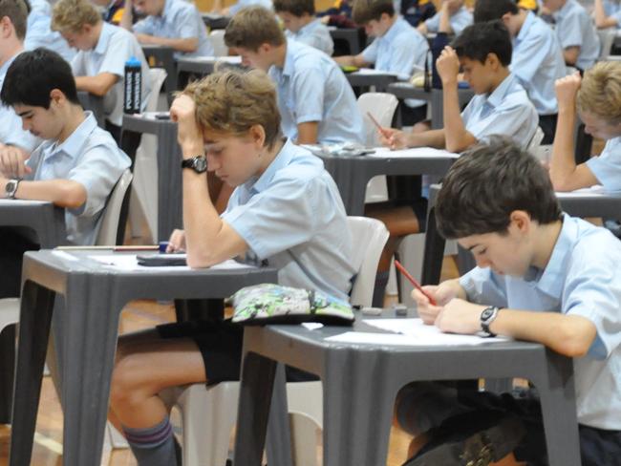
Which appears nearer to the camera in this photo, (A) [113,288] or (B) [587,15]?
(A) [113,288]

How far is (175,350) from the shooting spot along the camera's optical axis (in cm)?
518

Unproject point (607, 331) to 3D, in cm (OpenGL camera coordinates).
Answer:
(47, -16, -406)

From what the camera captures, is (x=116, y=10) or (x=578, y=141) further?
(x=116, y=10)

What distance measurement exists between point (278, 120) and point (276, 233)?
0.33 metres

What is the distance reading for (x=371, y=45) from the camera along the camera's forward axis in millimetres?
15887

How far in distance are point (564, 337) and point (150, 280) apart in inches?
49.4

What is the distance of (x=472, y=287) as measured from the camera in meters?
4.79

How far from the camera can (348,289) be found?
543 centimetres

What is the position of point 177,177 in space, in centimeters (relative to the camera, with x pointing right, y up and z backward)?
(-49, 21, -950)

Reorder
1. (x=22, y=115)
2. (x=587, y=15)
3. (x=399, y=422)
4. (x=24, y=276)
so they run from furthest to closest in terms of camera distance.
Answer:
(x=587, y=15)
(x=22, y=115)
(x=24, y=276)
(x=399, y=422)

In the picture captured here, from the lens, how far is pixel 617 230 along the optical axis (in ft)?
22.2

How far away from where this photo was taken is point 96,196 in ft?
21.7

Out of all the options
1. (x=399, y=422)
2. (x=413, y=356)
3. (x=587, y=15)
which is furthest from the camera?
(x=587, y=15)

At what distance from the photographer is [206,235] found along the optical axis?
517 cm

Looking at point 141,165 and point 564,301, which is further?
point 141,165

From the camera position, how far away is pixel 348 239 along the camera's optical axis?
17.8 feet

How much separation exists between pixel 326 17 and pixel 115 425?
538 inches

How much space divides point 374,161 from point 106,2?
35.1 ft

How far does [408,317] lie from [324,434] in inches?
28.5

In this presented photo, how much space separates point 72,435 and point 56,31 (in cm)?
853

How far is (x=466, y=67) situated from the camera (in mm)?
9056

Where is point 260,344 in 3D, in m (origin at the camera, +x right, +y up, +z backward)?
(-0.08, -0.19, -4.30)
